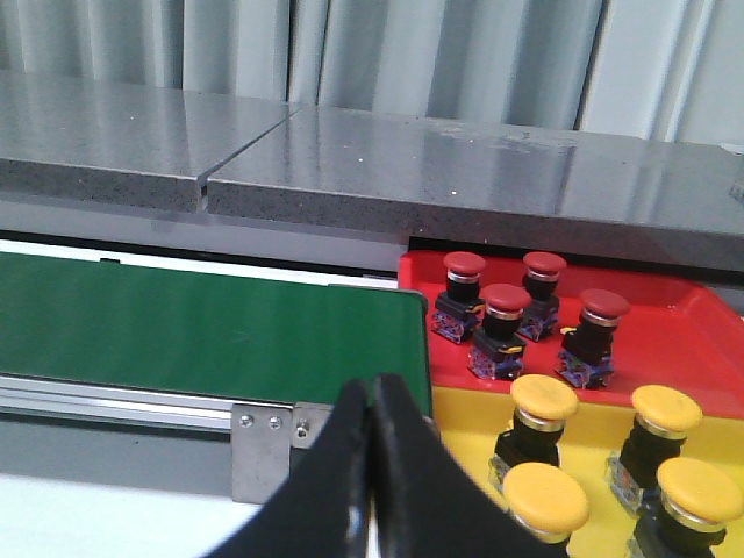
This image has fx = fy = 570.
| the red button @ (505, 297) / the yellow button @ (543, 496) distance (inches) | 8 |
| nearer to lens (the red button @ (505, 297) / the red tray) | red button |
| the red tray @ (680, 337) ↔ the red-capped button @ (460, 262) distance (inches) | 10 |
